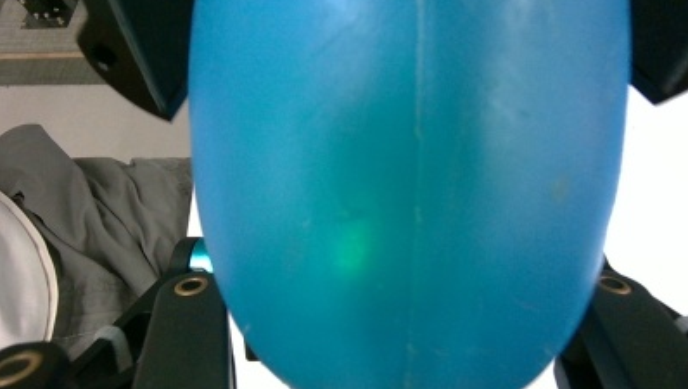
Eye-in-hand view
Say the depth of the point at 59,227. No need to be exact. Reply in plain English.
Answer: The distance from the camera to the point at 59,227 comes out to 319 mm.
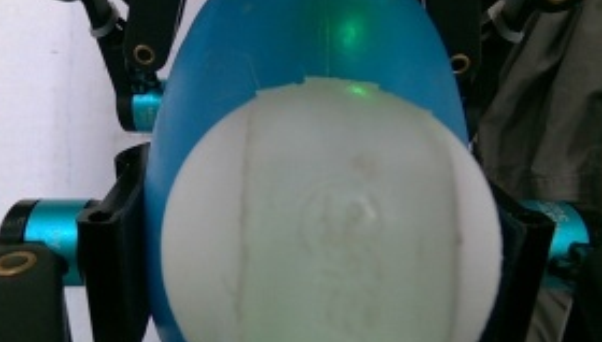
Say the depth of the point at 588,239. No need to be exact. Reply in plain English.
Answer: The distance from the camera to the point at 588,239 comes out to 85 mm.
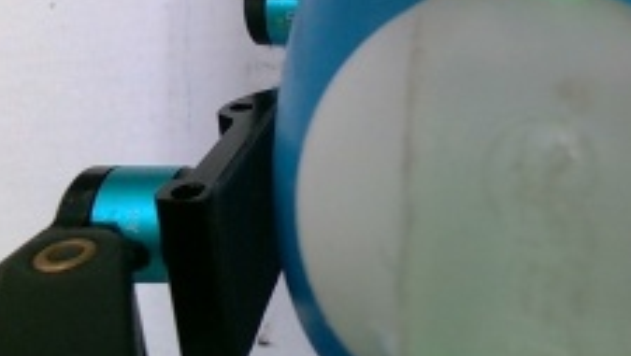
Say the depth of the point at 270,65. No need to be exact. Reply in plain English.
Answer: The distance from the camera to the point at 270,65 comes out to 354 mm.
